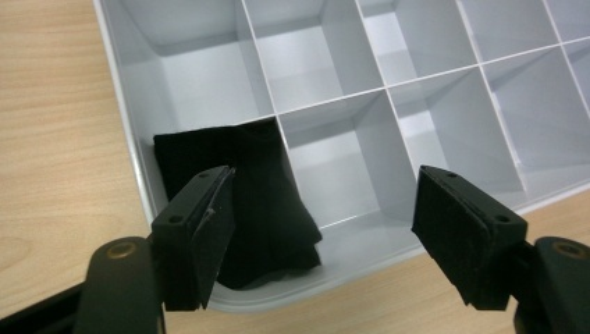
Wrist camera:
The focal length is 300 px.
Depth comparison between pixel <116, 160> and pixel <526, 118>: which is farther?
pixel <526, 118>

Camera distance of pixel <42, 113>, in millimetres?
182

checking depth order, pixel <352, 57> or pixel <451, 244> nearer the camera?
pixel <451, 244>

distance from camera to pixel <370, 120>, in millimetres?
185

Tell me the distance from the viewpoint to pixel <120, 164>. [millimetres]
186

